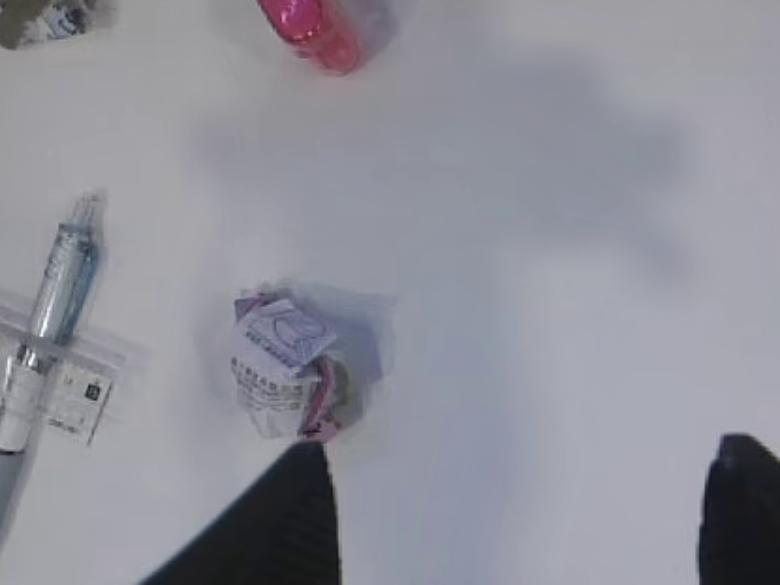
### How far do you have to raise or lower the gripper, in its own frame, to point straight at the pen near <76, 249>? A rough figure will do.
It's 6 cm down in the gripper's frame.

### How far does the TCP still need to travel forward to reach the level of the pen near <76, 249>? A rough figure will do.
Estimated 21 cm.

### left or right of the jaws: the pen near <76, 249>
Left!

